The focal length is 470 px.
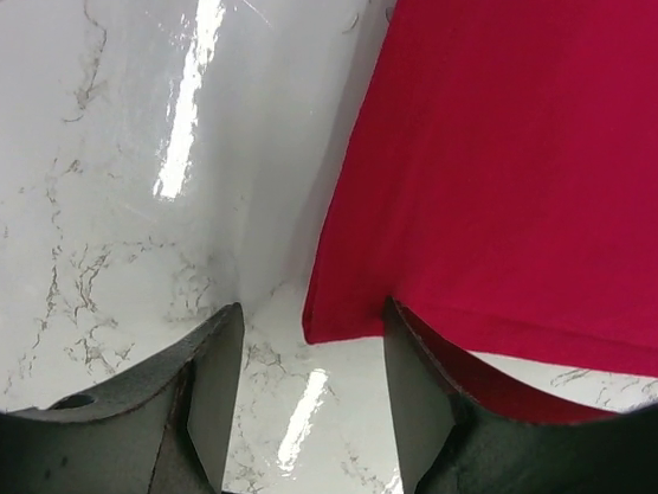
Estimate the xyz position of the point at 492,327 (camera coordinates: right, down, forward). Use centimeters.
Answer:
(5.5, 2.7, 15.6)

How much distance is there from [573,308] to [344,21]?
4.53 inches

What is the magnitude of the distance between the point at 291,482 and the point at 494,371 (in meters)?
0.127

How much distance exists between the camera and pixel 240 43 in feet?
0.384

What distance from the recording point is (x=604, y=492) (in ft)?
0.133

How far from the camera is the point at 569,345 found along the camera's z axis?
0.528 feet

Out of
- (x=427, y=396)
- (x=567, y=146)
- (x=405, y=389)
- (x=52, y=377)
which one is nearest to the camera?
(x=427, y=396)

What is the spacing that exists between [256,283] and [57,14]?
8.8 cm

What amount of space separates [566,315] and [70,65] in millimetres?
166

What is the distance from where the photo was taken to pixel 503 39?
12.0cm

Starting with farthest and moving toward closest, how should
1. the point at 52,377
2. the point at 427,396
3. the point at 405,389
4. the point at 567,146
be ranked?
the point at 52,377, the point at 567,146, the point at 405,389, the point at 427,396

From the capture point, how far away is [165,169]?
129 millimetres

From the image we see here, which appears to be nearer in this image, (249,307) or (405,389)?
(405,389)

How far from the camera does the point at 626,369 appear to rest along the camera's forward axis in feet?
0.546

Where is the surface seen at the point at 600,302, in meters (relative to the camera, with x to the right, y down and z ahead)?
(0.090, 0.018, 0.154)

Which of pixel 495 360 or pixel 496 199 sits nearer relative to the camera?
pixel 496 199

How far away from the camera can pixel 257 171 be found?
13.1cm

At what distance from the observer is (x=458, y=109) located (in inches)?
4.96

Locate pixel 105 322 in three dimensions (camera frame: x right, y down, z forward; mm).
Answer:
(-73, 25, 148)

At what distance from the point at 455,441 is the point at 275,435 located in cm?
11.8

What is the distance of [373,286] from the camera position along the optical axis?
146mm

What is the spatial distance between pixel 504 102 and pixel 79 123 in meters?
0.114
